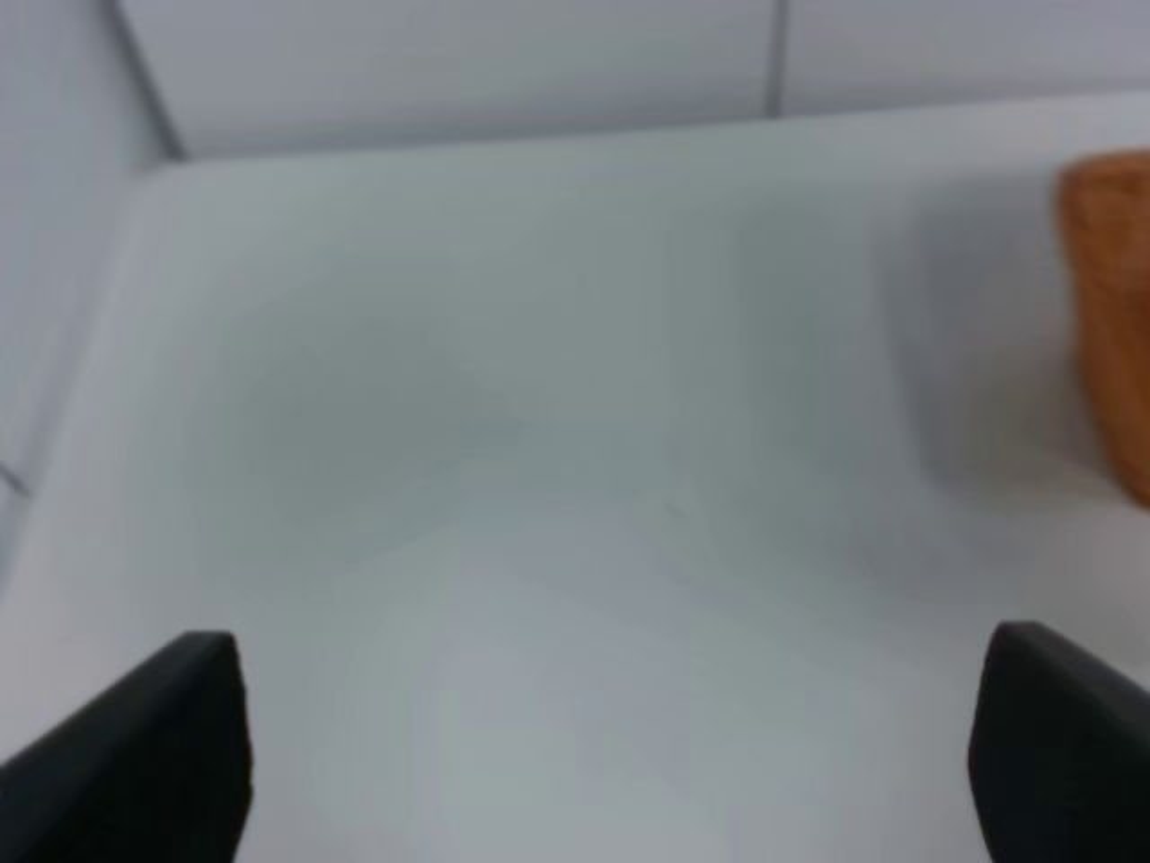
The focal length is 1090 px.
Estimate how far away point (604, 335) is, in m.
0.608
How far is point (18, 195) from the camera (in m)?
0.601
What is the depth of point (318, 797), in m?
0.474
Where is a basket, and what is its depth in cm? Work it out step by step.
Location: (1114, 306)
Edges: (1102, 155), (1102, 446)
Span in pixels = 446 - 155 = 291 px
Physical span ≈ 14.8 cm
Depth = focal length * physical span / span in pixels = 1090 * 14.8 / 291 = 55.4 cm
